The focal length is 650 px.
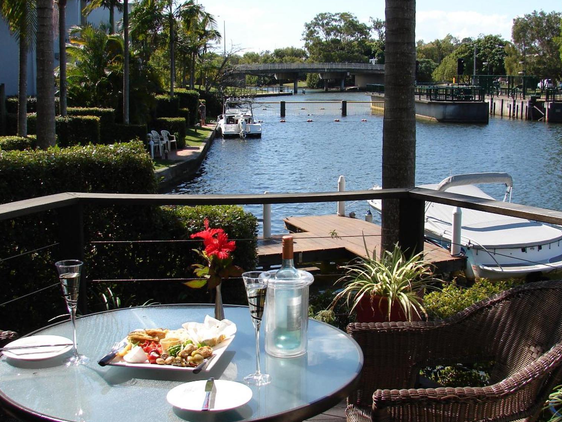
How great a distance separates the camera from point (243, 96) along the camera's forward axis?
74.0 meters

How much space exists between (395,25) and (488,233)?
7.20m

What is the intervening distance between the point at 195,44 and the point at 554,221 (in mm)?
47441

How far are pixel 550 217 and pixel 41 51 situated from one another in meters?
9.52

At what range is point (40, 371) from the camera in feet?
6.61

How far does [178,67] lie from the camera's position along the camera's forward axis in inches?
2093

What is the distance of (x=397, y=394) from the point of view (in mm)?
1949

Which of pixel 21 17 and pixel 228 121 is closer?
pixel 21 17

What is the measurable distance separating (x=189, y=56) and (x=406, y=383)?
51085mm

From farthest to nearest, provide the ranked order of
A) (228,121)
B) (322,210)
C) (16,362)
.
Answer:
(228,121) > (322,210) > (16,362)

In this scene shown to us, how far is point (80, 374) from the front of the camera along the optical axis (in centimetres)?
198

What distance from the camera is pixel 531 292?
97.5 inches

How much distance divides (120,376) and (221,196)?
179 centimetres

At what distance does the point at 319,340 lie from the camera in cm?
225

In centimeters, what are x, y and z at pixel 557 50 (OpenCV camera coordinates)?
(3370, -1956, 7961)

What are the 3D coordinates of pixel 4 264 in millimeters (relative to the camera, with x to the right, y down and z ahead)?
(-2440, 476, 5715)

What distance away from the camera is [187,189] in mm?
20775

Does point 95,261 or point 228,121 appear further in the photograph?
point 228,121

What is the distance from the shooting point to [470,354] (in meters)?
2.60

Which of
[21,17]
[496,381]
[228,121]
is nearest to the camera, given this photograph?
[496,381]

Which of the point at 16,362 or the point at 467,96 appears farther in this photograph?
the point at 467,96

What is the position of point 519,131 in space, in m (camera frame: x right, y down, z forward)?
(17.18, -5.71, 46.97)

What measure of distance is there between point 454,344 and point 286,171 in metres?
26.3
